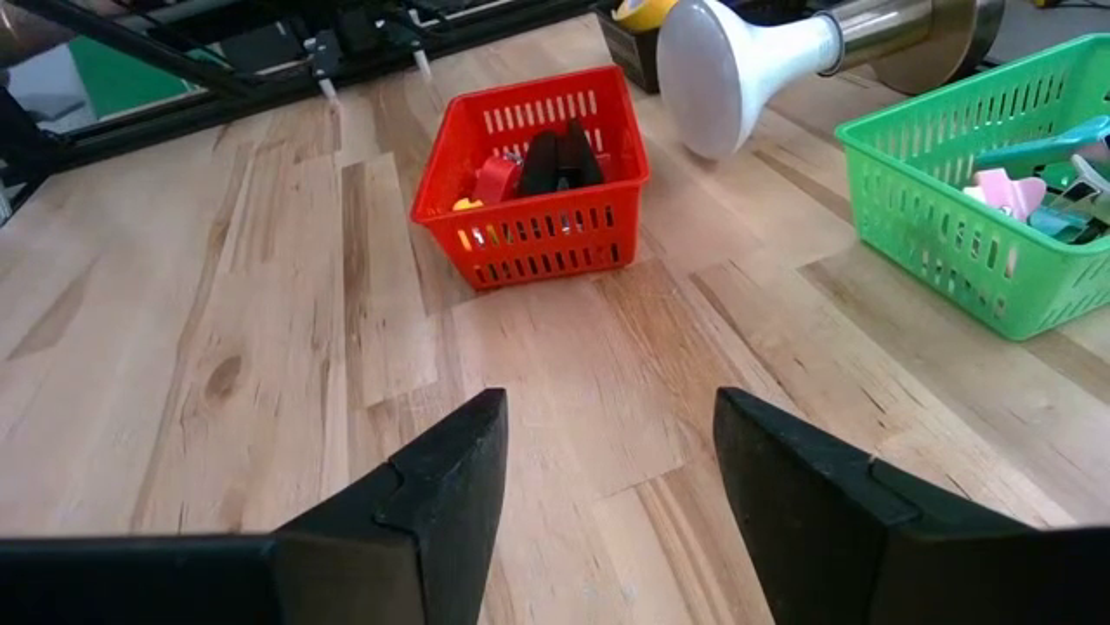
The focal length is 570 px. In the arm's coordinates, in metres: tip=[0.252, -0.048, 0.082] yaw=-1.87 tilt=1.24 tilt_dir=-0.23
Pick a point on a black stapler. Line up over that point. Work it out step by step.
Black stapler: at (559, 164)
Going straight down, the gripper lands at: (664, 619)
Gap right in the image ≈ -0.027 m
Gap up in the image ≈ 0.246 m
Image right, in the arm's axes = (cos(yaw), sin(yaw)) = (cos(-1.87), sin(-1.87)) = (-0.295, -0.956)
Image up, in the arm's axes = (-sin(yaw), cos(yaw)) = (0.956, -0.295)
Move = gap right × image right + gap up × image up = -0.027 × (-0.295, -0.956) + 0.246 × (0.956, -0.295) = (0.243, -0.047) m
New position = tip + move = (0.252, -0.048) + (0.243, -0.047) = (0.495, -0.095) m
Length of the move = √(0.243² + (-0.047)²) = 0.248 m
Already lined up (within 0.02 m)? 0.248 ≥ 0.02, so no
